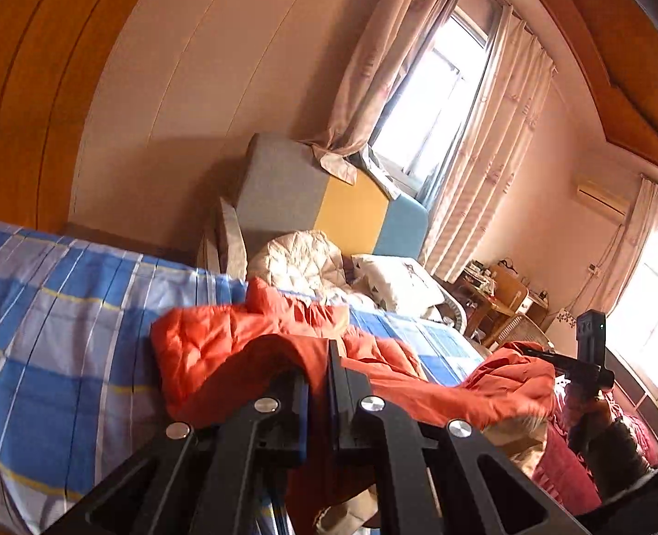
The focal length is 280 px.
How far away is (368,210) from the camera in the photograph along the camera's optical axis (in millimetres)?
1412

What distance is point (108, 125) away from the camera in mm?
979

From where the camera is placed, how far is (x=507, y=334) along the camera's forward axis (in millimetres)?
1690

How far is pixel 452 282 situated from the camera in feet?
6.800

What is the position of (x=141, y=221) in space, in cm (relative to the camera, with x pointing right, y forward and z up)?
(-100.9, 128.8, 26.1)

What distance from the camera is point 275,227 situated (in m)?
1.219

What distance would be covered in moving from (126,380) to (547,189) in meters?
3.355

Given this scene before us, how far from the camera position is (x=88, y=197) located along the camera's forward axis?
1097 millimetres

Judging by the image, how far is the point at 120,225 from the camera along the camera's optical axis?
49.11 inches

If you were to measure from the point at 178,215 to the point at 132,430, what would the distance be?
1.357 meters

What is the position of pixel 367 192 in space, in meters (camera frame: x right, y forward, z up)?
(0.193, 1.384, 0.375)

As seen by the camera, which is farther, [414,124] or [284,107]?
[414,124]

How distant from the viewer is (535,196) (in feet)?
7.289

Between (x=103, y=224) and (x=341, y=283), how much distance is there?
1338 millimetres

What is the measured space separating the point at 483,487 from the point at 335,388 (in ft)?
0.183

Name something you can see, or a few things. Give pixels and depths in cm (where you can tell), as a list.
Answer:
- cluttered desk (494, 289): 218.0 cm
- orange puffer jacket (222, 349): 31.1 cm
- blue plaid sheet (37, 340)

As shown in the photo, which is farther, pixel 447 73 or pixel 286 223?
pixel 447 73

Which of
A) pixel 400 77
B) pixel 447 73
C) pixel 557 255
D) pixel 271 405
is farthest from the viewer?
pixel 557 255
